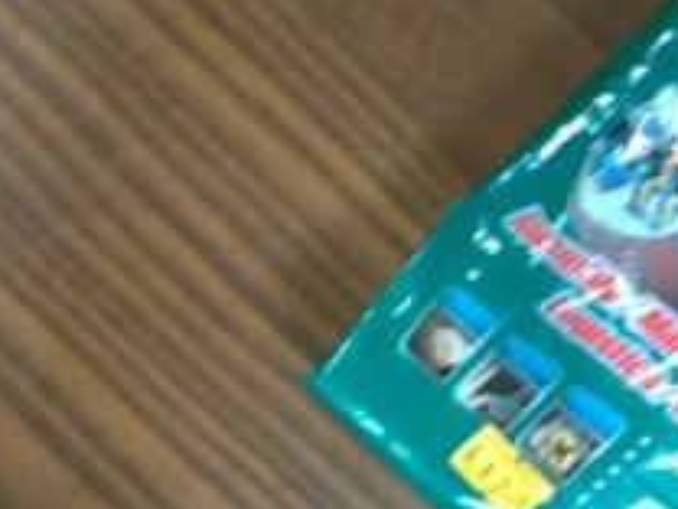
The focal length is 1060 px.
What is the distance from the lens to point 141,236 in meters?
0.243

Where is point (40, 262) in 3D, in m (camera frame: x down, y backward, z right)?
(0.002, -0.240, -0.069)

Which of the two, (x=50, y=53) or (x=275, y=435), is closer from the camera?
(x=50, y=53)

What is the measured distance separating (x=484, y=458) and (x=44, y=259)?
0.363 feet

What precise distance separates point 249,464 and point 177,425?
21 mm

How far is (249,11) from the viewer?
23.8cm

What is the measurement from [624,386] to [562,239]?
0.120 ft

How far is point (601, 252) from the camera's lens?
251mm

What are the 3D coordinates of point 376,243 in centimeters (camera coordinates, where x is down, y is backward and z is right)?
(-0.2, -25.5, 0.7)

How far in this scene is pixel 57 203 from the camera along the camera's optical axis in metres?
0.238

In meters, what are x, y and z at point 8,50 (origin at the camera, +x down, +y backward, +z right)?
(-0.046, -0.229, -0.073)

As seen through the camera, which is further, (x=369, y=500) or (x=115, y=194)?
(x=369, y=500)

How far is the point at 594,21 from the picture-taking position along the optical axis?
255 millimetres

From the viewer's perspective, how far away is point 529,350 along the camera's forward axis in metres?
0.252

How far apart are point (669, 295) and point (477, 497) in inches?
2.40

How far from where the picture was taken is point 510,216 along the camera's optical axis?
247 millimetres

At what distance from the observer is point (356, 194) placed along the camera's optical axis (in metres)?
0.252

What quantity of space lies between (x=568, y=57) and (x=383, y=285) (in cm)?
6.4

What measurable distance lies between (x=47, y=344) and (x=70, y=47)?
0.069 m

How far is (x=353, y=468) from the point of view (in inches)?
10.49
